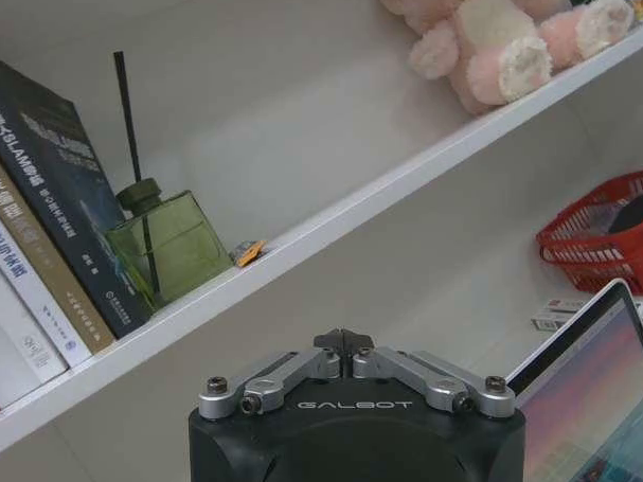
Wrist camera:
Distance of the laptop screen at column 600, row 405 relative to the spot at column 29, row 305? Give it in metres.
0.408 m.
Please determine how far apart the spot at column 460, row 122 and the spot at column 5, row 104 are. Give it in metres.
0.595 m.
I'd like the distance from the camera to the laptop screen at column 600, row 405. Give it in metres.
0.278 m.
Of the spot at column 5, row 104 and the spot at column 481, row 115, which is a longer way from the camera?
The spot at column 481, row 115.
